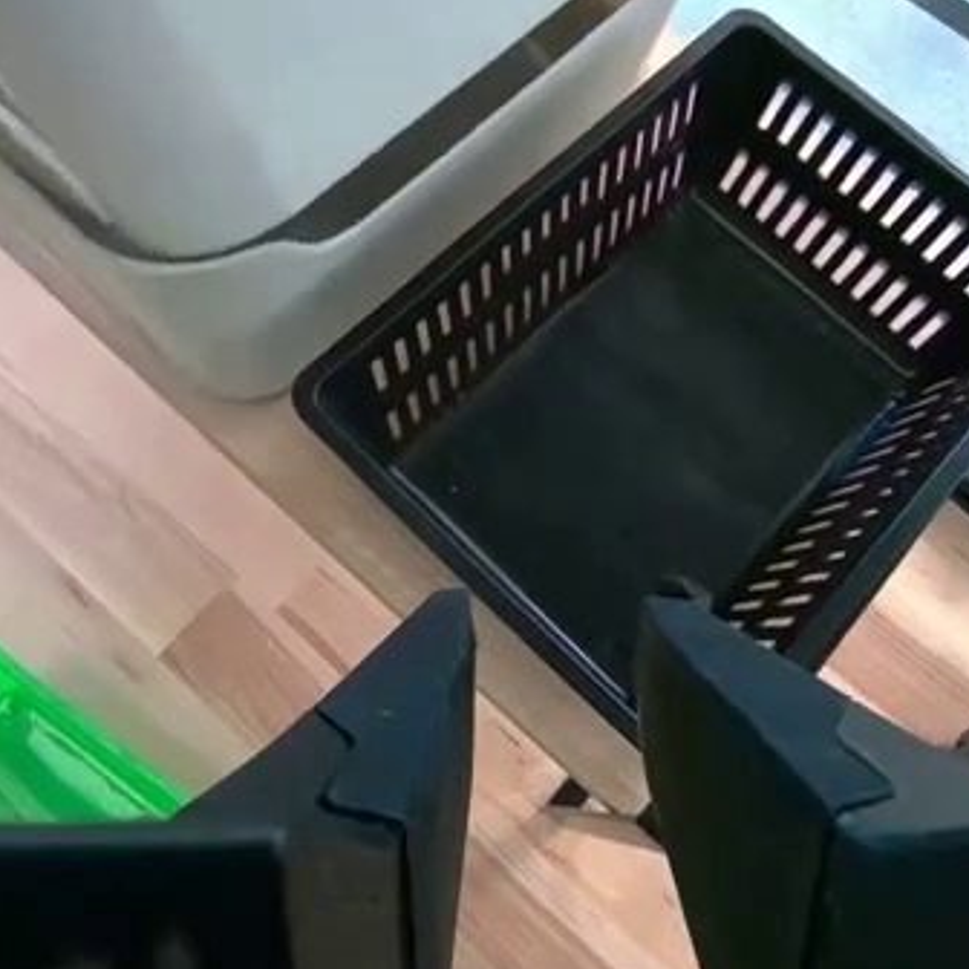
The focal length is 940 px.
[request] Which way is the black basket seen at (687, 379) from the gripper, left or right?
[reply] Right
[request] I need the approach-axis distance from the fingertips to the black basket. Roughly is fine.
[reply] 148 mm
